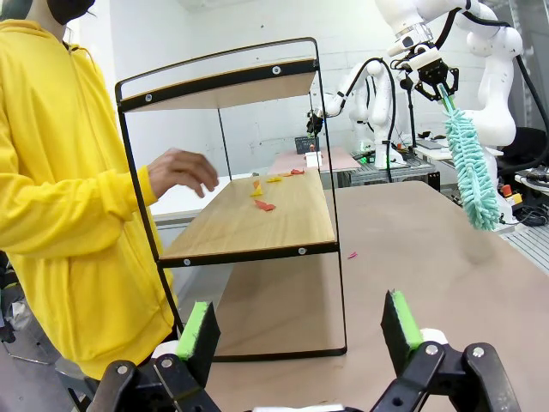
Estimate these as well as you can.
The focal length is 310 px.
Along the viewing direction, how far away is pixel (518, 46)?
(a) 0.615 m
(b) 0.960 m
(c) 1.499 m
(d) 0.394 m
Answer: (a)
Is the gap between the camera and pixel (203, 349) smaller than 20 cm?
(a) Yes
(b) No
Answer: (a)
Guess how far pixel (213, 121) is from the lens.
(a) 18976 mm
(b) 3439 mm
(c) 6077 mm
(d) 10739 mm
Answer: (b)
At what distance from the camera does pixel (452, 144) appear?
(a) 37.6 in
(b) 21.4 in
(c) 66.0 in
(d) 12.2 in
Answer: (b)
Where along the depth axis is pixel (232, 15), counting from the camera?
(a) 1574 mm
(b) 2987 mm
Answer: (b)
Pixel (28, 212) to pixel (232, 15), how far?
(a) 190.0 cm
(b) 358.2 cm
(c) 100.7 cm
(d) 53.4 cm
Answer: (b)
